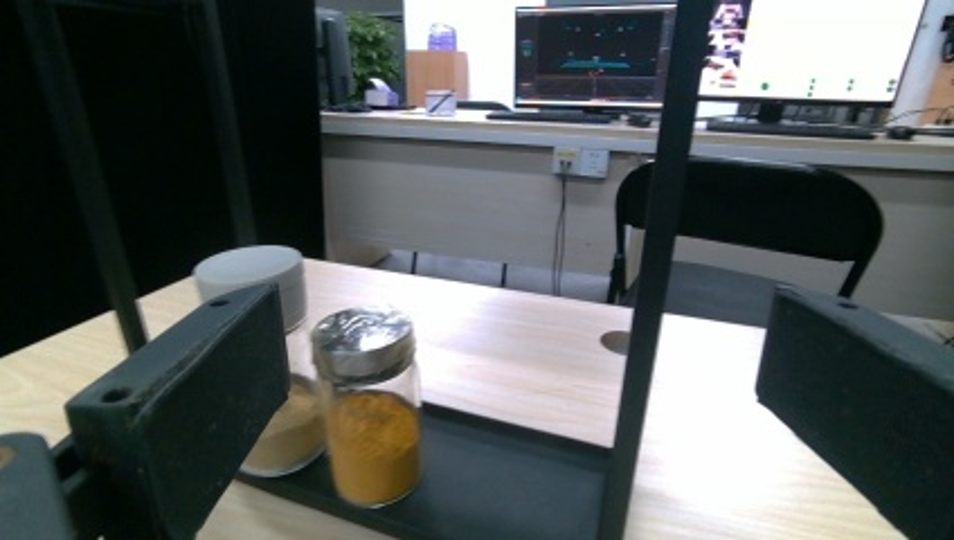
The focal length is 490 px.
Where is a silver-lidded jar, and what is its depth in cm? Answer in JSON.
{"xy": [363, 338], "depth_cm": 28.9}
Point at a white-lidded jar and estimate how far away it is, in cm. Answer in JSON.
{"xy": [217, 277], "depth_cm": 27.0}
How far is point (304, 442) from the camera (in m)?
0.343
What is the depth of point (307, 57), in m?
1.450
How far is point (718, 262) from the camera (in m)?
1.569
